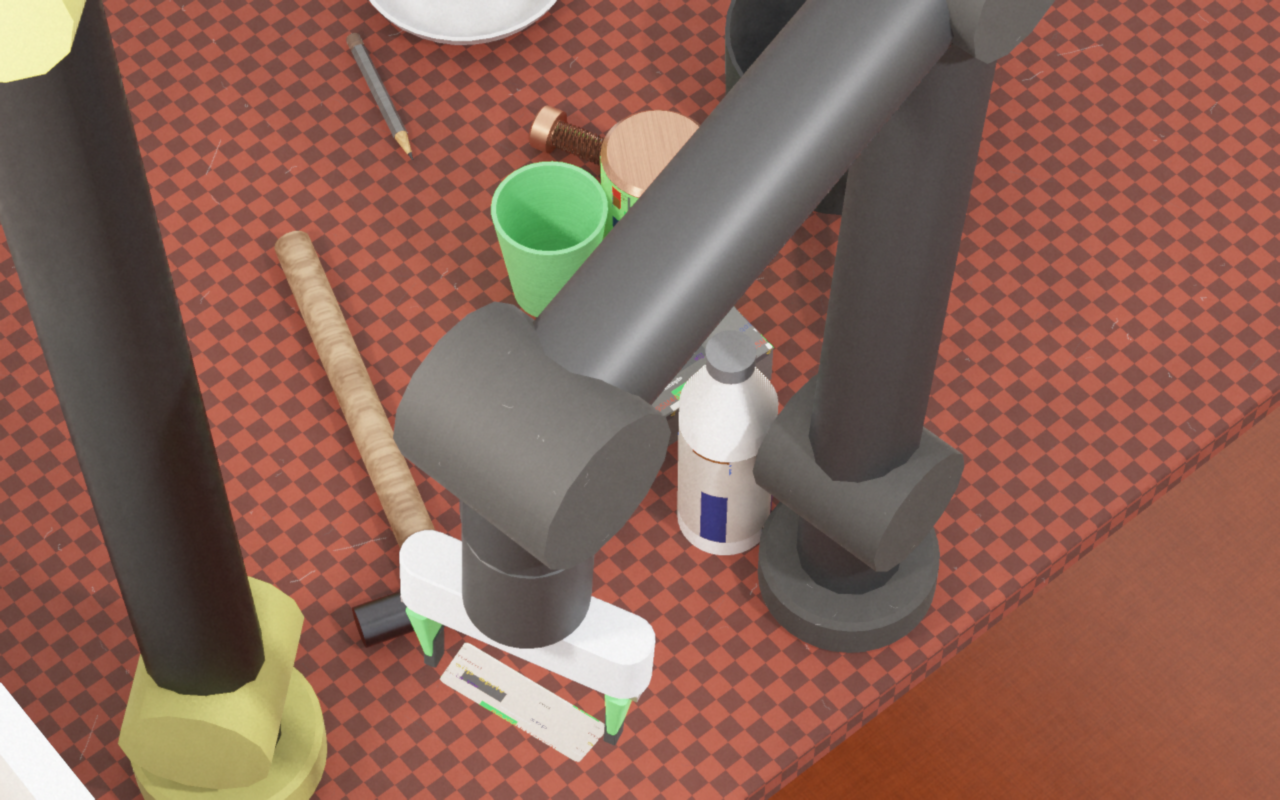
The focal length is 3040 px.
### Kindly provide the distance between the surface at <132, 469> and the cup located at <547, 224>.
1.9 ft.

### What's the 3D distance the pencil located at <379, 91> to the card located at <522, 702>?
2.2 ft.

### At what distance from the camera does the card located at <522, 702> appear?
5.2 ft.

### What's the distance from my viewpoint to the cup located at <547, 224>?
6.6 ft.

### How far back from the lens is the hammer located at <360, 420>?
6.4 ft.

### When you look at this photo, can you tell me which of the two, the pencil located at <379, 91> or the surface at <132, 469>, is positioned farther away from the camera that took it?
The pencil located at <379, 91>.

